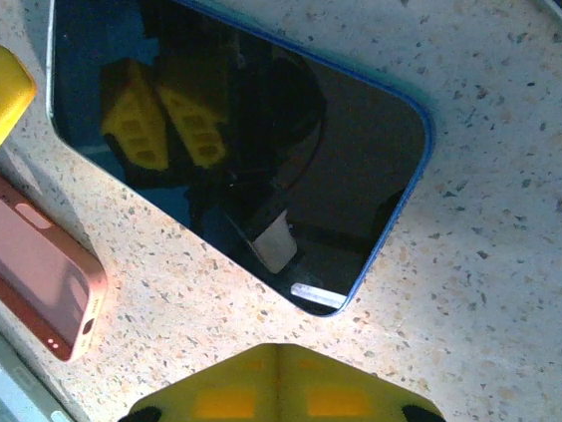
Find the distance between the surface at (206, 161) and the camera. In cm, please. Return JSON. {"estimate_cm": 14.2}
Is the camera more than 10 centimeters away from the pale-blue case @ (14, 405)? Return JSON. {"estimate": true}
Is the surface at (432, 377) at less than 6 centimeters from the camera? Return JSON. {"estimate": false}
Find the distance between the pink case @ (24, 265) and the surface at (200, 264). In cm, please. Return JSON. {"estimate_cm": 13.1}
